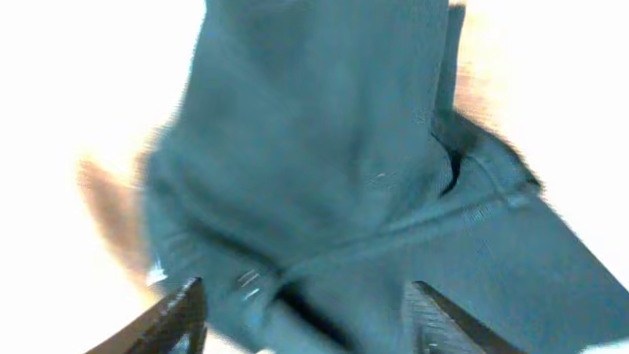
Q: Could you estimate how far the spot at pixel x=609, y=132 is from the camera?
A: 13.9 centimeters from the camera.
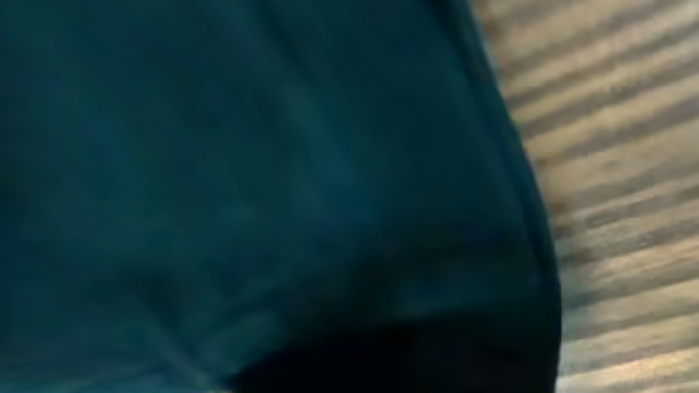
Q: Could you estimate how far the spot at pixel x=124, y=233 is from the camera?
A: 9.8 centimeters from the camera.
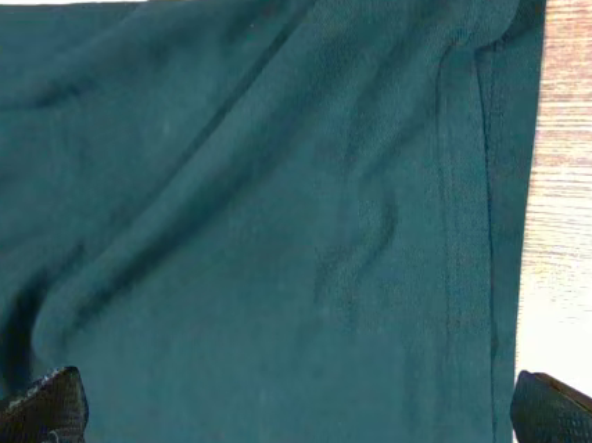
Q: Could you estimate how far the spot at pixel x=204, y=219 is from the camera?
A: 24.4 centimeters from the camera.
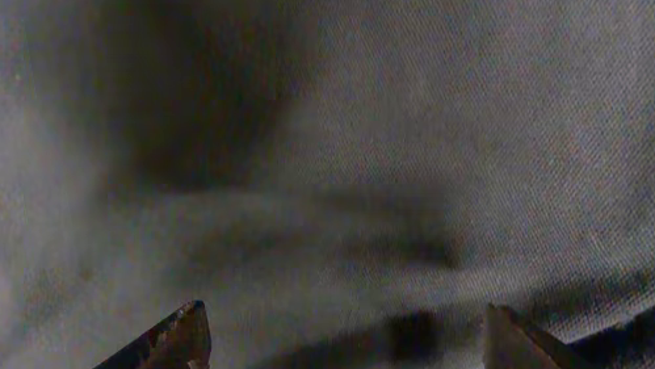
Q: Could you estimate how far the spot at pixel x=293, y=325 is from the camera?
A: 14.1 centimeters from the camera.
